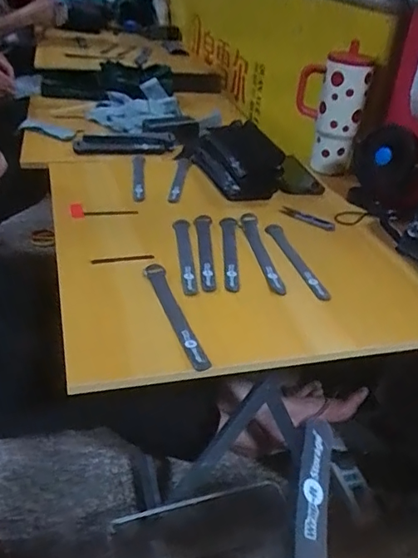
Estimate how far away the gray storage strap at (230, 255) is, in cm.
76.2
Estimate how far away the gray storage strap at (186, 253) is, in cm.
73.7
